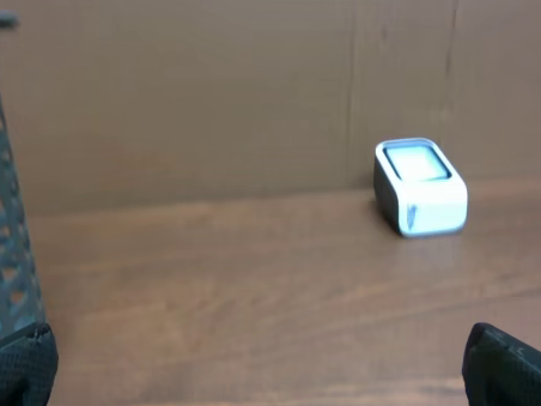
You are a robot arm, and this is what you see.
3D dist the point at (520,140) to the point at (187,259)	55 cm
depth of the point at (187,259)	48 cm
relative depth the point at (520,140) wrt the point at (247,279)	20 cm
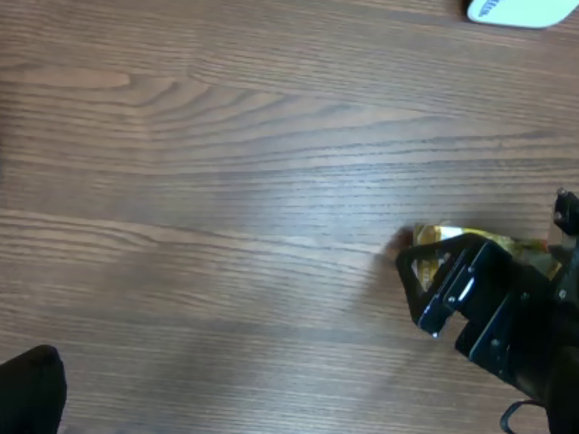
3D dist the point at (12,138) to the point at (342,229)	28 cm
depth of the point at (337,231)	39 cm
relative depth the point at (342,229) wrt the point at (557,250)	11 cm
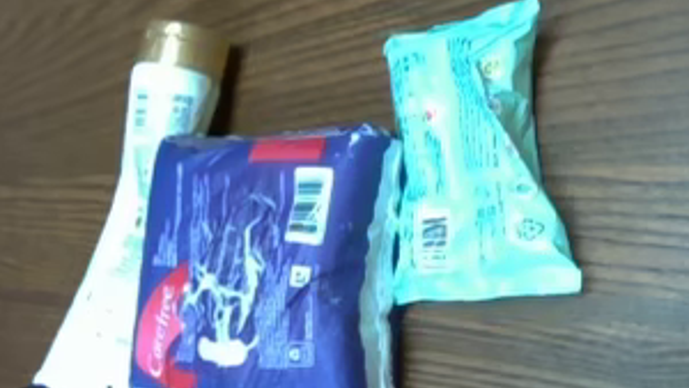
3D dist the point at (584,386) to the point at (10,97)	44 cm
depth of the point at (10,97)	55 cm
